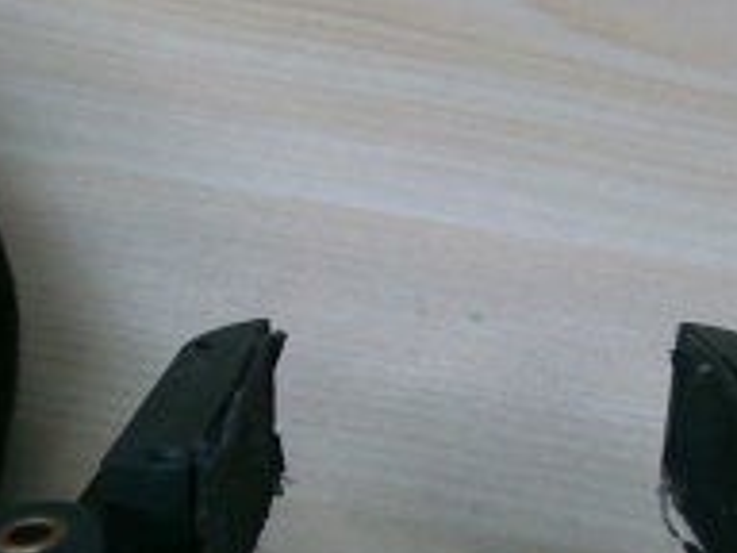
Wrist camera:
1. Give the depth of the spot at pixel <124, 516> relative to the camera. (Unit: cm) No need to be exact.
approximately 7cm
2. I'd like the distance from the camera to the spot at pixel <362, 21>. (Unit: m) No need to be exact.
approximately 0.19m
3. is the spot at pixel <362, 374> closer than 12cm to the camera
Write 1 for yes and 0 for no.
0
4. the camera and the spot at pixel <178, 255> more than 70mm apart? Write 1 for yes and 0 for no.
1
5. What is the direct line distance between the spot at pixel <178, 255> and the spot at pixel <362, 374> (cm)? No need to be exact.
approximately 5cm
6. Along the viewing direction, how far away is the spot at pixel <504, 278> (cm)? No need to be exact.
approximately 17cm
